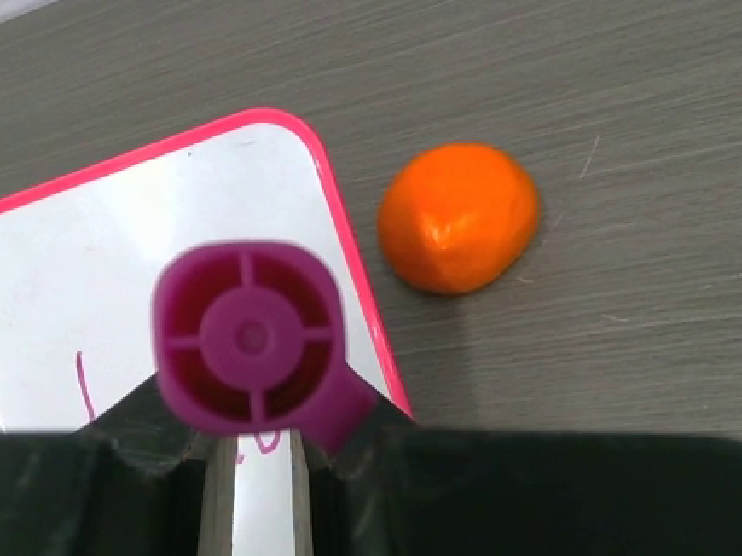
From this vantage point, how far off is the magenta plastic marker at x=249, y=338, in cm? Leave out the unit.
6.4
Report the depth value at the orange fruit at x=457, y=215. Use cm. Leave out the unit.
32.5
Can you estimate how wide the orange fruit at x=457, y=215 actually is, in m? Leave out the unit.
0.081
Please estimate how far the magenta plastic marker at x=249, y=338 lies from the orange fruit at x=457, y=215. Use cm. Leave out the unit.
27.7
